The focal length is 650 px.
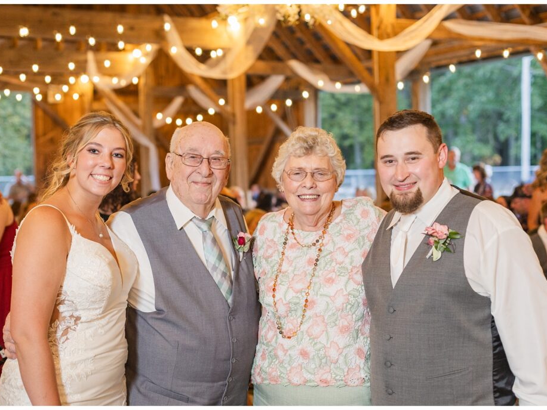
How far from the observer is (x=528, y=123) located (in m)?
18.0

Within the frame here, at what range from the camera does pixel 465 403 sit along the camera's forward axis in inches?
79.2

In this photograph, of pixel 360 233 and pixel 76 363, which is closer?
pixel 76 363

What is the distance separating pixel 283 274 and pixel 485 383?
0.82 meters

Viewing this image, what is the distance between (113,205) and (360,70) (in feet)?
18.8

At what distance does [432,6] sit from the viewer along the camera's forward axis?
10060 mm

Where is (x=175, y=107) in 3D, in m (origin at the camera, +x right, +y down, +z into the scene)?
(-1.90, -1.90, 12.57)

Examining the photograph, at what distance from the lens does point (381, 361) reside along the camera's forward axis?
213 cm

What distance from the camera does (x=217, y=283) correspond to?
2.39m

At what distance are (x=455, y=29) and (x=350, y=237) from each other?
5238 millimetres

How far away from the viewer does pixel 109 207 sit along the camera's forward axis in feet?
12.1

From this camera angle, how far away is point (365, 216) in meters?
2.53

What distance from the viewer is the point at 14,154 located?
22.0m

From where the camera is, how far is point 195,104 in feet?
51.2

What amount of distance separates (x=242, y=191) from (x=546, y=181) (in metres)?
4.69

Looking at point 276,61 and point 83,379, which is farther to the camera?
point 276,61

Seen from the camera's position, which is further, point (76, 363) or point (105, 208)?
point (105, 208)

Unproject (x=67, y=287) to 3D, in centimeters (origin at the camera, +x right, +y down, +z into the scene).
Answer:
(-65, 26, 204)

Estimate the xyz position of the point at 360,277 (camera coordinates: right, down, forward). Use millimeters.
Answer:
(319, 265, 2395)

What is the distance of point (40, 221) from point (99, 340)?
446mm

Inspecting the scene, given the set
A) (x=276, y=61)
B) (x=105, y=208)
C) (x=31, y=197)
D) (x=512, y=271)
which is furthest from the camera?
(x=276, y=61)

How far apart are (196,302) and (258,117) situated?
1337 centimetres

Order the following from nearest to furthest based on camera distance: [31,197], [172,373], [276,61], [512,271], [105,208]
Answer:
[512,271] < [172,373] < [105,208] < [31,197] < [276,61]
